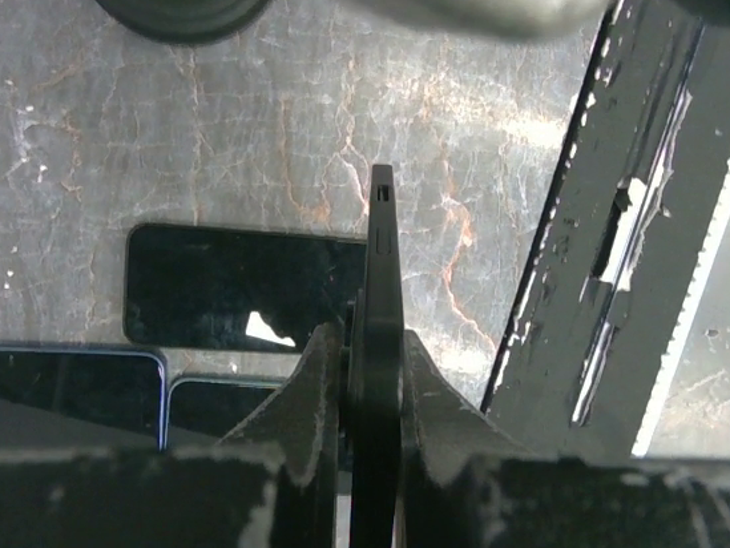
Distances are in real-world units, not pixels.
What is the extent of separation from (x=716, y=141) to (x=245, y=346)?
332 millimetres

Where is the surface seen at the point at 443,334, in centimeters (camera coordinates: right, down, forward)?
(5.0, 3.8, 36.6)

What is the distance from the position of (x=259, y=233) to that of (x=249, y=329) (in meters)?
0.06

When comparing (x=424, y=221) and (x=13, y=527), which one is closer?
(x=13, y=527)

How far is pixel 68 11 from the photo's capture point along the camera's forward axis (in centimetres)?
30.3

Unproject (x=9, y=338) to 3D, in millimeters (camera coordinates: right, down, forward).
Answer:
(-198, 36, 326)

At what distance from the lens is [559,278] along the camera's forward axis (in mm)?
373

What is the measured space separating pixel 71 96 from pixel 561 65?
11.20 inches

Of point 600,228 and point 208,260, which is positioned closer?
point 208,260

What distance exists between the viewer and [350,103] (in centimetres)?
33.4

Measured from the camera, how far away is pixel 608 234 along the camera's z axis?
0.37 m

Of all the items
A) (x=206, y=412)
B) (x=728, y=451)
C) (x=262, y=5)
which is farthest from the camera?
(x=728, y=451)

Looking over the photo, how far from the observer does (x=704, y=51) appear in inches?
14.20

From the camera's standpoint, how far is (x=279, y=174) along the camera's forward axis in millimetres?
334

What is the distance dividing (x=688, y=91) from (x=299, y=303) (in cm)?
28.5

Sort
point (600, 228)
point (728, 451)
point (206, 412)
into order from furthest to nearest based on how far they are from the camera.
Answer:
point (728, 451) → point (600, 228) → point (206, 412)

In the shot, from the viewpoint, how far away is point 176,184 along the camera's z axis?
0.33m

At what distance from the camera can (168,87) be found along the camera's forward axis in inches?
12.48

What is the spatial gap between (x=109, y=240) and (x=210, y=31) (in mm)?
128

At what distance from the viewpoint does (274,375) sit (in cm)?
35.4

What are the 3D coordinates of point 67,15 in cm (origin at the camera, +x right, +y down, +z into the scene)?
(-15.7, -13.6, 30.3)

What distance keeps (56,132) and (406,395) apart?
293mm

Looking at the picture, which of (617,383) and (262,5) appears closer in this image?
(262,5)
